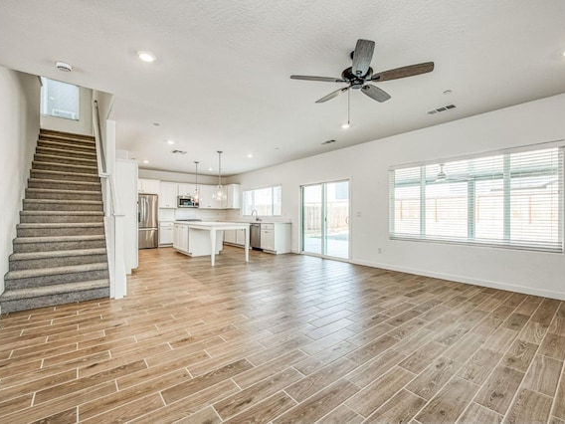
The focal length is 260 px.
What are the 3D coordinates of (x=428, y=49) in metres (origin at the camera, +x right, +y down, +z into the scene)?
(1.41, -1.57, 2.49)

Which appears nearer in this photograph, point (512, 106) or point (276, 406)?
point (276, 406)

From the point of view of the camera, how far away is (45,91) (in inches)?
258

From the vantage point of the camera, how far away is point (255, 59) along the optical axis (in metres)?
2.71

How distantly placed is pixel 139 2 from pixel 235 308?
3051 millimetres

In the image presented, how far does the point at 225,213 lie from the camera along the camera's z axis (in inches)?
439

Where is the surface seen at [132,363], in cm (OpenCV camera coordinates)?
(-114, 116, 204)

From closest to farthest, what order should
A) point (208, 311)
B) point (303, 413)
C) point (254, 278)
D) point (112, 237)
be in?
point (303, 413)
point (208, 311)
point (112, 237)
point (254, 278)

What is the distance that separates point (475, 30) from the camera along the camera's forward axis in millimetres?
2225

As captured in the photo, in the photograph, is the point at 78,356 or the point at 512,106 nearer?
the point at 78,356

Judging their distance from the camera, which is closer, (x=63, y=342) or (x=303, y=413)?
(x=303, y=413)

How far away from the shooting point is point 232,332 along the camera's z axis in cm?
256

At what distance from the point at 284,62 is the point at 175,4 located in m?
1.11

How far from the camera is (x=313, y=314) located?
3005 mm

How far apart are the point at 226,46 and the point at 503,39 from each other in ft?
8.43

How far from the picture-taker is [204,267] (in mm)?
5610

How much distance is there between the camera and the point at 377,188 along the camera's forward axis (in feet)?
18.4

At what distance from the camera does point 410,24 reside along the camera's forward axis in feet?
7.06

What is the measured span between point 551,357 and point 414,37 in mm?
2953

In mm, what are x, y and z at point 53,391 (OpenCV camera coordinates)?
(-1471, 1156, 1731)

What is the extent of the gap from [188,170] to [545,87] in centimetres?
946

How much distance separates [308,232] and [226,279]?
3.39m

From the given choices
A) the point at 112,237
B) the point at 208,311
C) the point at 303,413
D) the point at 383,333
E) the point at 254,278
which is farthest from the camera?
the point at 254,278
